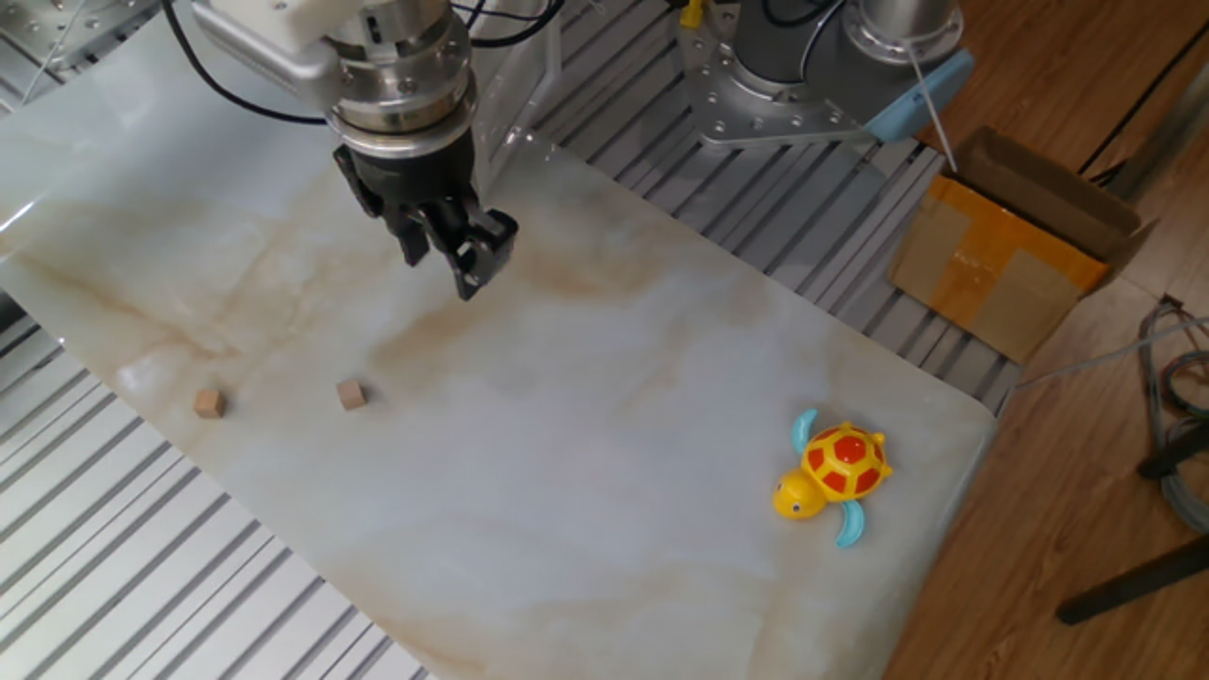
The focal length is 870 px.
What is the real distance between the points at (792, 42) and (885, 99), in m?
0.122
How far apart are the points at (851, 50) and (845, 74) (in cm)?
3.3
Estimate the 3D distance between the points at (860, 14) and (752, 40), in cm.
15.8
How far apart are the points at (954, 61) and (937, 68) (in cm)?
1.9
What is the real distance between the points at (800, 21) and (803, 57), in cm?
3.6
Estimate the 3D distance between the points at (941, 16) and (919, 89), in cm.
7.7
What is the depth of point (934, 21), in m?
0.791
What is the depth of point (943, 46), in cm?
82.4
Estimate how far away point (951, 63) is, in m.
0.841
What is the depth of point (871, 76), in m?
0.856
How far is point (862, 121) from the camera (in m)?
0.911
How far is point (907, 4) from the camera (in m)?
0.778
